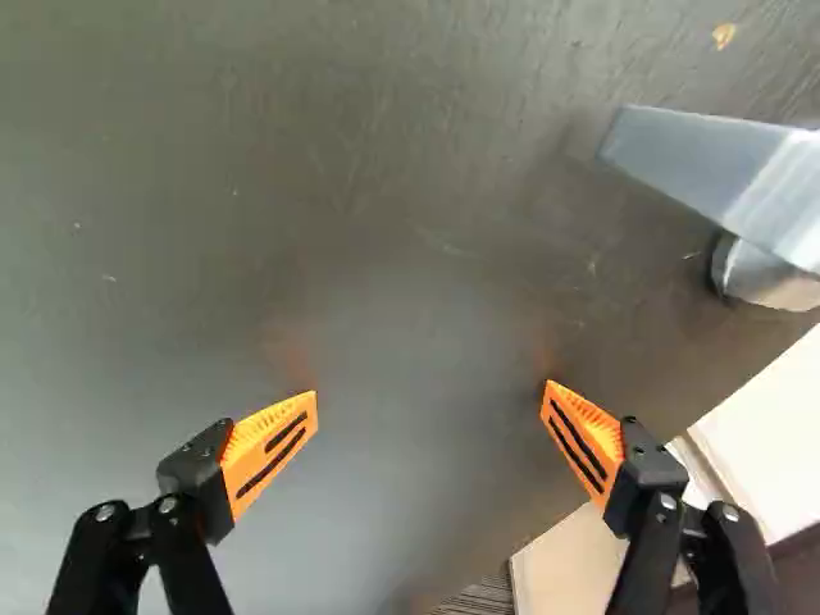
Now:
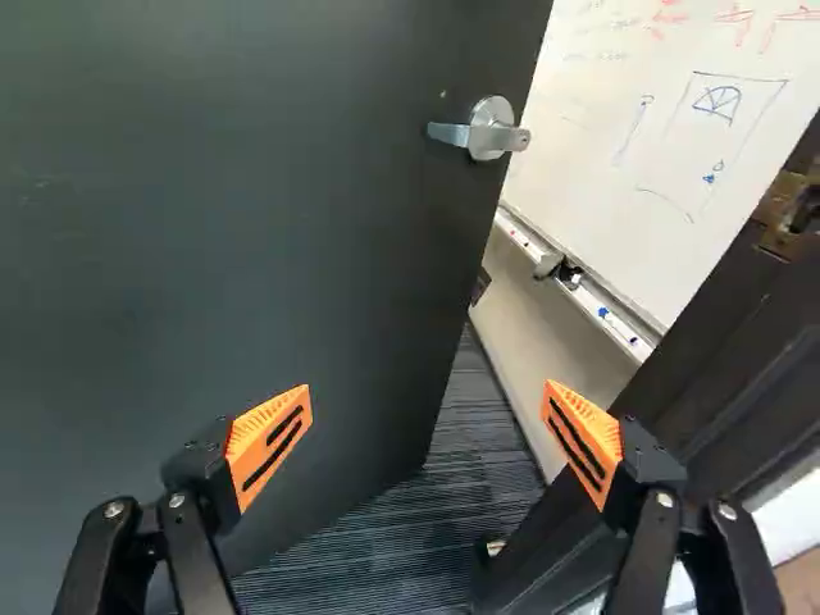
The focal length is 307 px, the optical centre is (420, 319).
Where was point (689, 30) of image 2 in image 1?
out of view
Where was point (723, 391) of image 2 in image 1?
out of view
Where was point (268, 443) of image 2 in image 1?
on the gripper
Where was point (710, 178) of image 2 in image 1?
out of view
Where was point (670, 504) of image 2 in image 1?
on the gripper
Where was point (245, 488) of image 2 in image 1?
on the gripper
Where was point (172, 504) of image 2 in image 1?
on the gripper
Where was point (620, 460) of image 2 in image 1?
on the gripper
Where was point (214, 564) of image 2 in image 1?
on the gripper
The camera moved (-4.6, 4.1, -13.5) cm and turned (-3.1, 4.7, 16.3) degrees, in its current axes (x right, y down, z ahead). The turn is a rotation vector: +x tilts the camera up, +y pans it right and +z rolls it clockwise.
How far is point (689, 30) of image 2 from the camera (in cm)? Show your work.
Same point in image 1: out of view, so can't triangulate
Depth by eye ≈ 57.2 cm
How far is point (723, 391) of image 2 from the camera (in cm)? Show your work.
Same point in image 1: out of view, so can't triangulate
Depth by eye ≈ 24.3 cm
